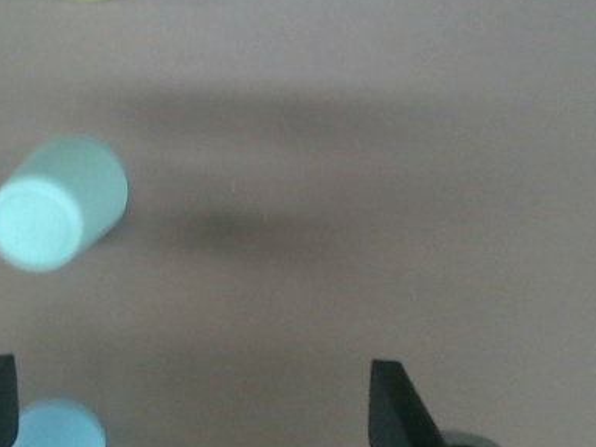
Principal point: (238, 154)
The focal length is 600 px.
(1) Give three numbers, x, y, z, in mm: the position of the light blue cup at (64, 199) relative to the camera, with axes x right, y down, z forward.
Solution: -97, 25, 336
